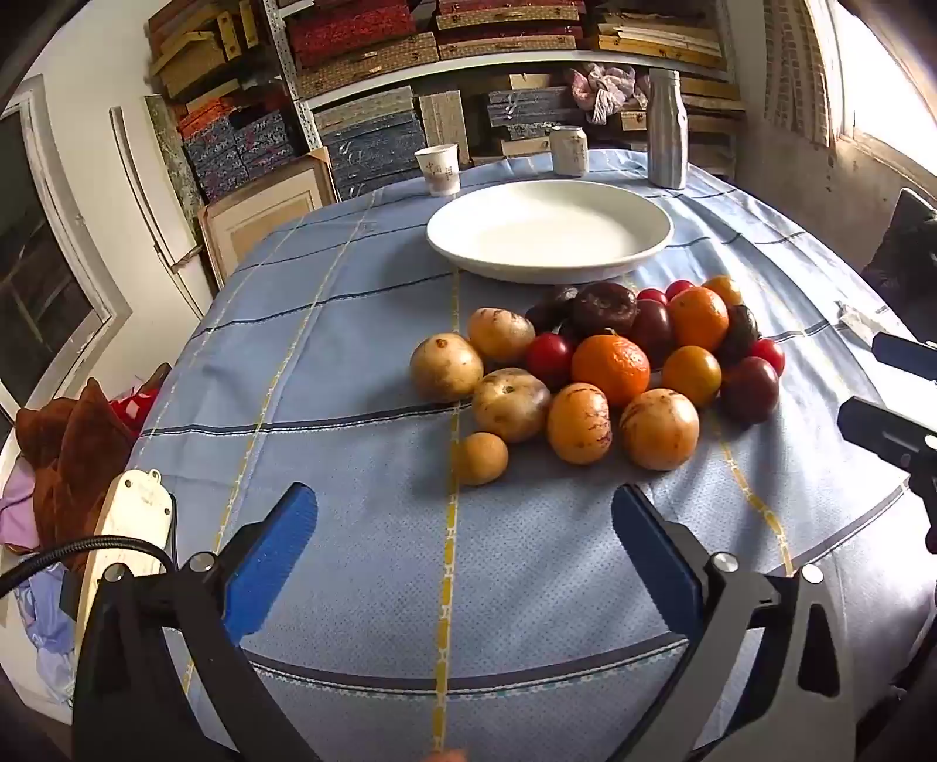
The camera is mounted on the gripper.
Q1. For the maroon fruit seen at (x=749, y=390), the stationary target, which direction must the small tan fruit seen at (x=479, y=453) be moved horizontally in the image?
A1. Right

Q2. Would a 10 millimeters gap between the fingers be too small for the small tan fruit seen at (x=479, y=453)?
A2. Yep

Q3. Please say whether the small red fruit seen at (x=762, y=347) appears left or right of the white plate seen at (x=532, y=231) in the photo.
A3. Right

Q4. Suppose the maroon fruit seen at (x=749, y=390) doesn't move. Would the white plate seen at (x=532, y=231) have to travel farther from the camera or closer to the camera to reach it?
A4. Closer

Q5. To be at the white plate seen at (x=532, y=231), must the small red fruit seen at (x=762, y=347) go farther from the camera or closer to it?
A5. Farther

Q6. Which direction on screen, down or up, brings the small red fruit seen at (x=762, y=347) to the white plate seen at (x=532, y=231)?
A6. Up

